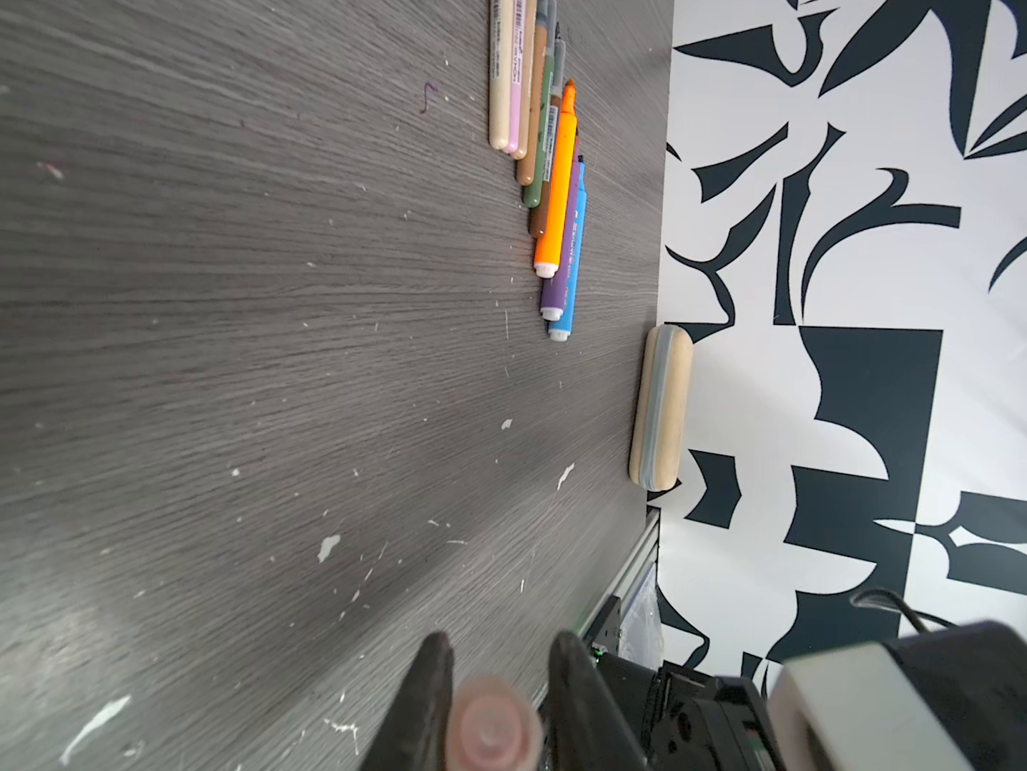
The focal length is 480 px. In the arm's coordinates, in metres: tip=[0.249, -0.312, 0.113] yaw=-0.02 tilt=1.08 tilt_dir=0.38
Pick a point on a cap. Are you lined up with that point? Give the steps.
Cap: pixel (488, 744)
Spot straight below the gripper: (202, 550)
Gap right in the picture ≈ -0.018 m (measured in the arm's xy plane; from this camera angle, the point appears right of the landing spot)
Gap up in the picture ≈ 0.002 m
Picture right, in the arm's axes = (cos(yaw), sin(yaw)) = (cos(-0.02), sin(-0.02)) = (1.000, -0.020)
Picture up, in the arm's axes = (-sin(yaw), cos(yaw)) = (0.020, 1.000)
Move = gap right × picture right + gap up × picture up = -0.018 × (1.000, -0.020) + 0.002 × (0.020, 1.000) = (-0.018, 0.002) m
Goal = tip + move = (0.249, -0.312) + (-0.018, 0.002) = (0.231, -0.310) m
Length of the move = √((-0.018)² + 0.002²) = 0.018 m
Lined up (within 0.02 m)? 0.018 < 0.02, so yes
